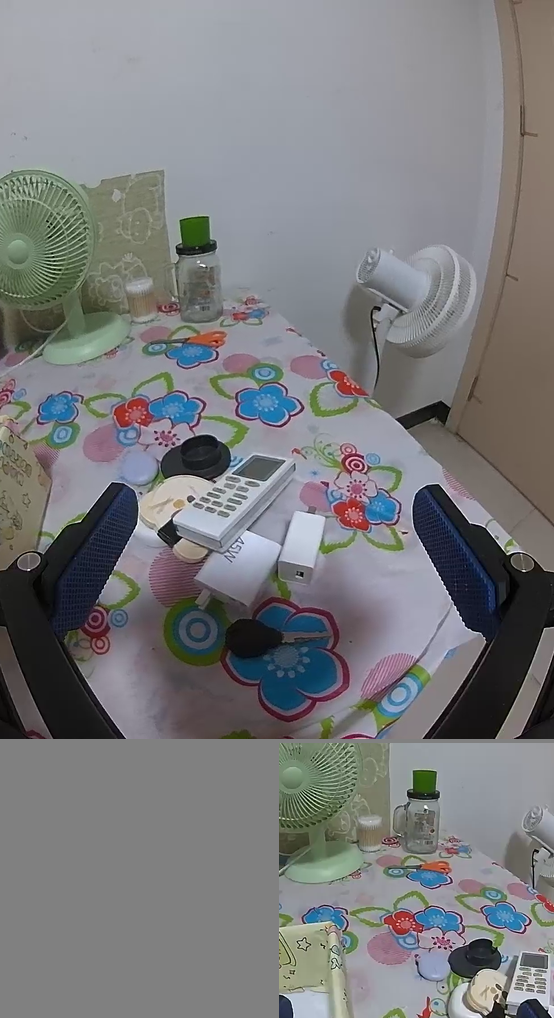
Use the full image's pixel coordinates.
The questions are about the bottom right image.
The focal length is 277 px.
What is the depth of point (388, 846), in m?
0.643
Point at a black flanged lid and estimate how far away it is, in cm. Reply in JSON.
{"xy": [475, 955], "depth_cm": 33.2}
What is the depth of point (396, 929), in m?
0.397
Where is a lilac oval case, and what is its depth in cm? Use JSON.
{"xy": [430, 967], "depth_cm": 32.9}
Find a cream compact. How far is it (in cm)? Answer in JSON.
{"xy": [485, 987], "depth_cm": 27.4}
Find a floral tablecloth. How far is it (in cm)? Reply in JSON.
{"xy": [400, 884], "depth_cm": 50.2}
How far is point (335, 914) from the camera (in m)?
0.426
